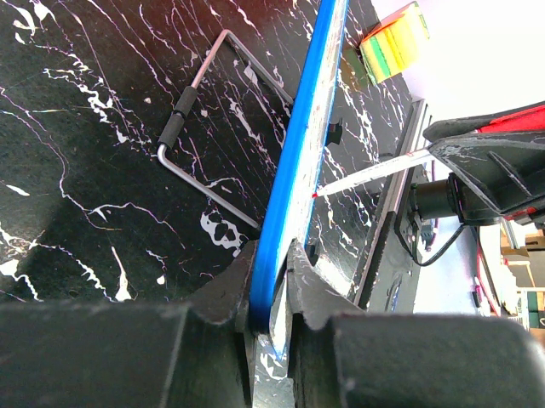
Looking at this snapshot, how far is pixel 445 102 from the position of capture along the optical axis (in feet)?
2.442

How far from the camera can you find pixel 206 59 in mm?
281

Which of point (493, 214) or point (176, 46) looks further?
point (493, 214)

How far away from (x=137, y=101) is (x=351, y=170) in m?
0.292

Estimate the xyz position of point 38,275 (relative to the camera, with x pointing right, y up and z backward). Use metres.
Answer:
(-0.122, -0.036, -0.171)

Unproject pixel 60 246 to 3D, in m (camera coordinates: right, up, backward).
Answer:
(-0.117, -0.022, -0.180)

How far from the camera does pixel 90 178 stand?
19.7 centimetres

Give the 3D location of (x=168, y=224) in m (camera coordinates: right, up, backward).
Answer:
(-0.073, -0.012, -0.231)

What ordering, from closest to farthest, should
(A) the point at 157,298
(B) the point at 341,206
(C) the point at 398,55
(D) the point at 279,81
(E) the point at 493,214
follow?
(A) the point at 157,298
(D) the point at 279,81
(B) the point at 341,206
(E) the point at 493,214
(C) the point at 398,55

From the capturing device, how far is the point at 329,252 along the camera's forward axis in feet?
1.220

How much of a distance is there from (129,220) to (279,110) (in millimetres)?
201

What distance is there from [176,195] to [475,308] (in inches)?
32.60

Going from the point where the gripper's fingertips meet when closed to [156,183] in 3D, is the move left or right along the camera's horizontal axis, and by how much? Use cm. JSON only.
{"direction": "left", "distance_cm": 7.9}

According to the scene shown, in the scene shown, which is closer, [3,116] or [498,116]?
[3,116]

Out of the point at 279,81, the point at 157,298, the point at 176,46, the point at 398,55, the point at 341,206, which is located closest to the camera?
the point at 157,298

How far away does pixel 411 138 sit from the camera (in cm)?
64.3

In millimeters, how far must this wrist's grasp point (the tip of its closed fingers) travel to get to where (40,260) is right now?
123

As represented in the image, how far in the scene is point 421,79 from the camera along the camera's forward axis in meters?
0.714

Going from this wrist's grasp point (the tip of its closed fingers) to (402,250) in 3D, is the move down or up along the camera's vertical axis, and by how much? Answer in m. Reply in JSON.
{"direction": "down", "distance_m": 0.048}

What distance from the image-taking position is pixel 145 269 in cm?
21.3

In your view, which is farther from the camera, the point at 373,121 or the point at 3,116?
the point at 373,121

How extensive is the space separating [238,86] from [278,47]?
9.4 centimetres

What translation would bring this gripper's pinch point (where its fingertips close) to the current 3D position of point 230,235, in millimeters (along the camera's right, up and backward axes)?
(-33, -4, -121)

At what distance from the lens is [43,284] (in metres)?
0.171

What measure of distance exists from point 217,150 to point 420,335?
0.844 feet

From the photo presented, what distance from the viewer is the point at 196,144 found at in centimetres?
26.0
